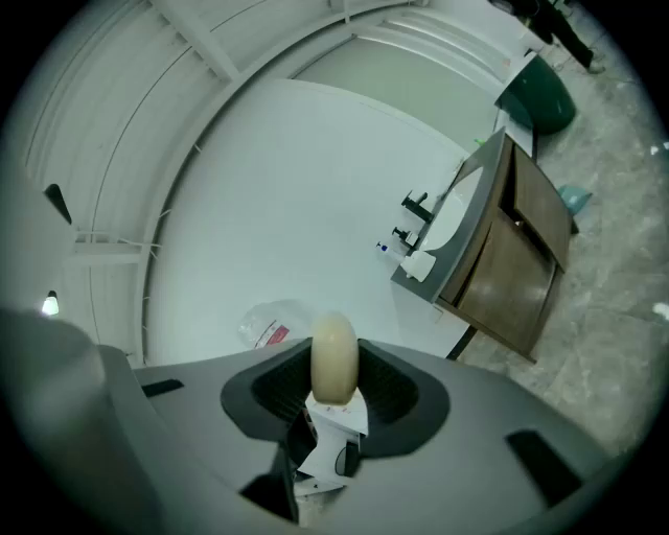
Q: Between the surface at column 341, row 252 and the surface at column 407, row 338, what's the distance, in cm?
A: 67.8 cm
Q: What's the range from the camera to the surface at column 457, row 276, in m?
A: 0.376 m
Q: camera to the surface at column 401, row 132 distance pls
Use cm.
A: 82.8 cm
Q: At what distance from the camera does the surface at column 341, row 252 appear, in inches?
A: 36.1 in
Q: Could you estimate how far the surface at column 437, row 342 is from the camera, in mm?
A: 862 mm
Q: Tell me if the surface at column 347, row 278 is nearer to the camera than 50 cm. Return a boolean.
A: False
